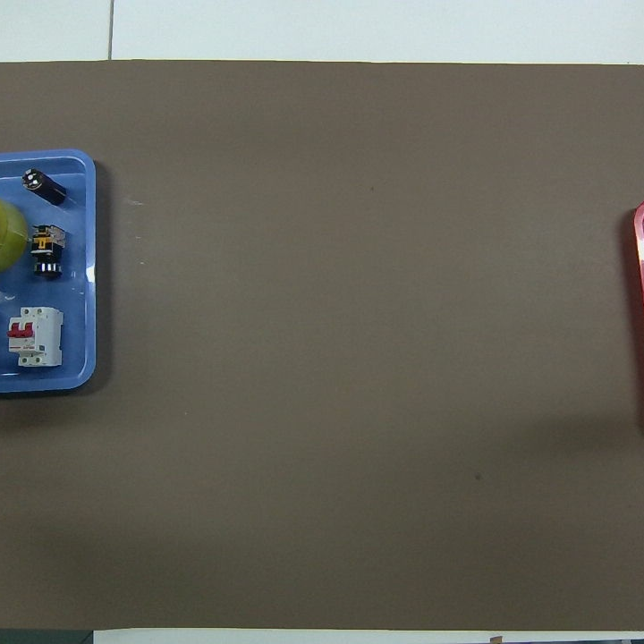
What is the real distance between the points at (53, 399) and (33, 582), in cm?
24.0
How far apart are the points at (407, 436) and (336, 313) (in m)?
0.196
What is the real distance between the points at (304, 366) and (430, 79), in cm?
45.4
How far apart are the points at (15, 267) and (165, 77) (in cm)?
34.6
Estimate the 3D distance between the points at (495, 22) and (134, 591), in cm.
95.2
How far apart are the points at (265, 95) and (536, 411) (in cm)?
59.3
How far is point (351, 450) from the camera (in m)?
0.841
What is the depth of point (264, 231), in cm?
87.4
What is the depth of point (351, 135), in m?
0.885
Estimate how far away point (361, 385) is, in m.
0.845
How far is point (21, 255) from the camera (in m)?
0.861
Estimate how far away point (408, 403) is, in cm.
84.3
